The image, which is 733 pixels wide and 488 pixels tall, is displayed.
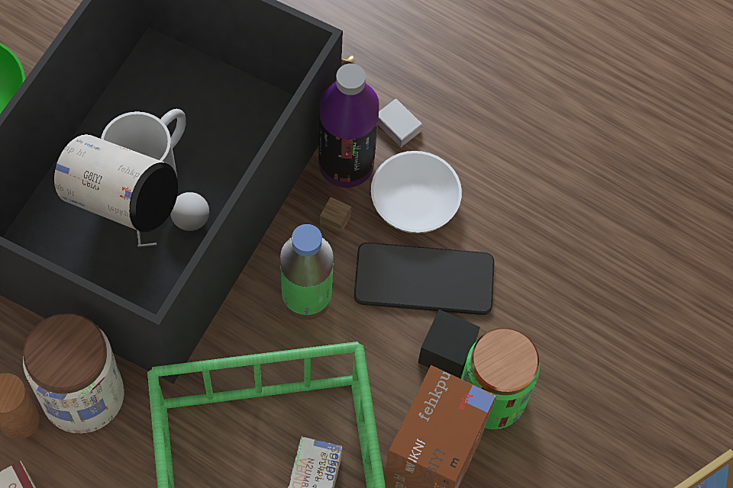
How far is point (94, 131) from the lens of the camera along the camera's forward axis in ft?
5.452

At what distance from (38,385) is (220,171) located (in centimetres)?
35.9

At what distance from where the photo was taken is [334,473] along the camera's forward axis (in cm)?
146.3

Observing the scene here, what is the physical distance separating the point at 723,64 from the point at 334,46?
50.4 cm

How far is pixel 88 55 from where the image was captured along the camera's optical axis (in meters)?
1.596

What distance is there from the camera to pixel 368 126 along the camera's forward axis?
153.5 centimetres

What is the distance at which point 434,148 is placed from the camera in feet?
5.489

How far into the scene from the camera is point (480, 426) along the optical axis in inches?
53.77

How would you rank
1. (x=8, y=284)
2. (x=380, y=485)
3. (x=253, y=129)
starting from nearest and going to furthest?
(x=380, y=485) → (x=8, y=284) → (x=253, y=129)

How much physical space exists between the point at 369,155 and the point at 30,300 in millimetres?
397

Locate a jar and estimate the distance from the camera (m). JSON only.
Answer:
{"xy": [503, 373], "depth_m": 1.432}

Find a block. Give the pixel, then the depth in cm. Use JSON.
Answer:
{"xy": [398, 123], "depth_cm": 166.4}

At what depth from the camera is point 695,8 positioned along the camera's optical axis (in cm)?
176.8

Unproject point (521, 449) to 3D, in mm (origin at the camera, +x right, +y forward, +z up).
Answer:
(164, 1525, -217)

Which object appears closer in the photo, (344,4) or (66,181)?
(66,181)

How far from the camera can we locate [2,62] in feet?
5.506

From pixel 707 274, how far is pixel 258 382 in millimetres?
519

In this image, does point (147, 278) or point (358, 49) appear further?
point (358, 49)

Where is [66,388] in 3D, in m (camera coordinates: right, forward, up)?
(-0.289, 1.393, -0.139)
